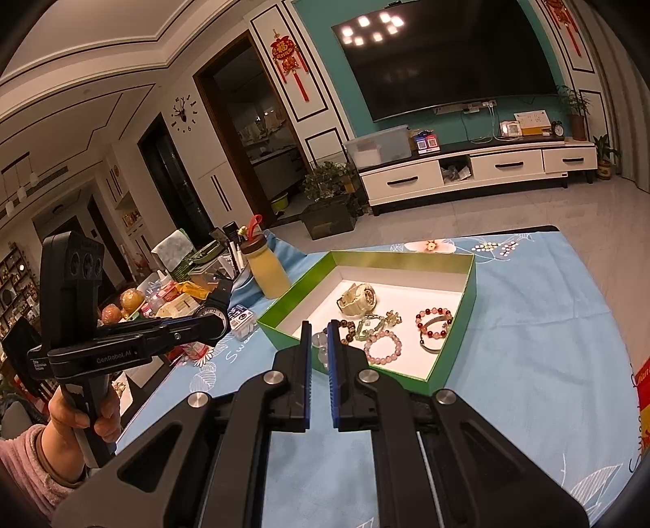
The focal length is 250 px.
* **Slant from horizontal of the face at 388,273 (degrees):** 88
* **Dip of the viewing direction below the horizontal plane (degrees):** 27
